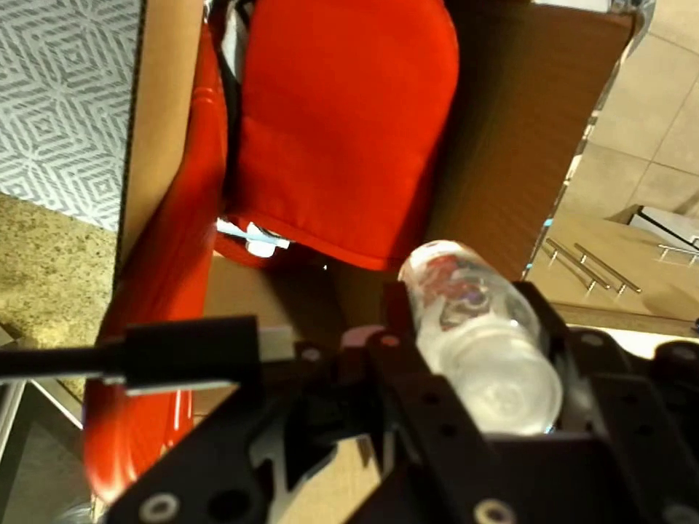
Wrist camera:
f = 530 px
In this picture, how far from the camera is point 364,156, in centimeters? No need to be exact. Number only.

33

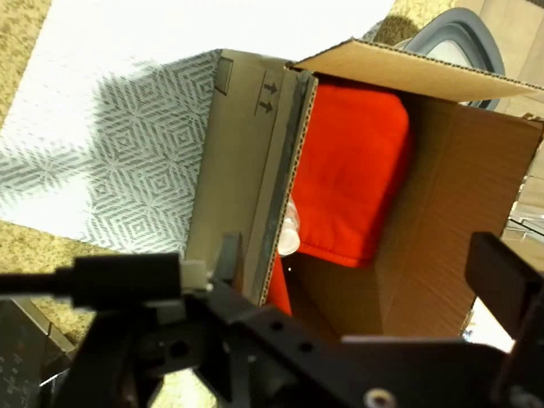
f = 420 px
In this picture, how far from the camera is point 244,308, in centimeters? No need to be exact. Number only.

11

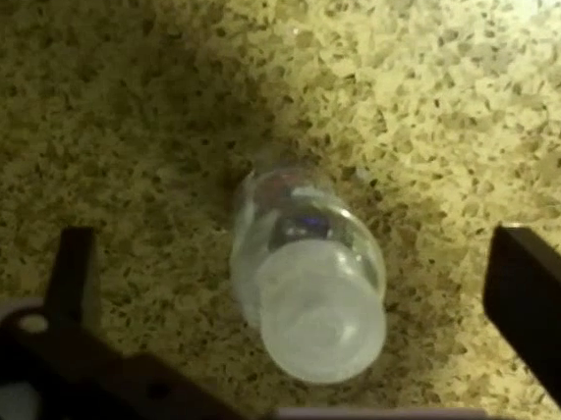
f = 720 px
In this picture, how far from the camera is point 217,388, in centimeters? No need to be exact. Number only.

24

